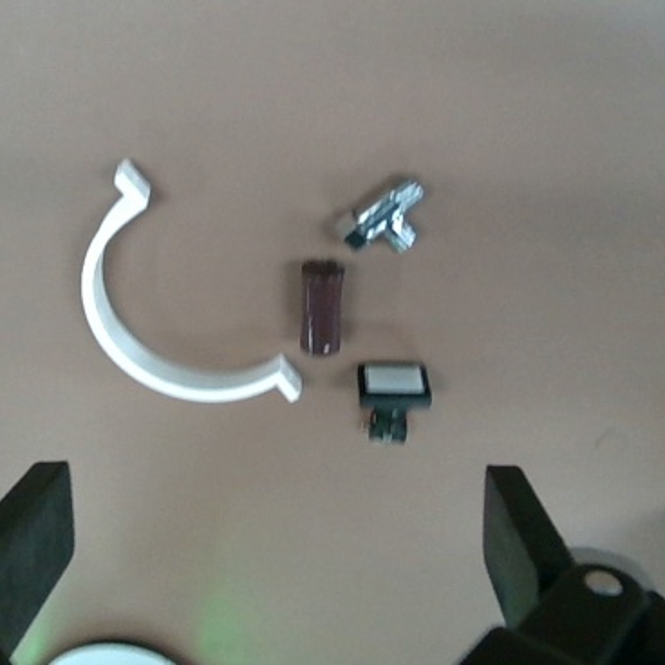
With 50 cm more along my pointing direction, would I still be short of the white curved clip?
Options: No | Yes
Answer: No
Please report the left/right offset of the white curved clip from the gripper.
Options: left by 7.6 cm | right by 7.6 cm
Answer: left by 7.6 cm
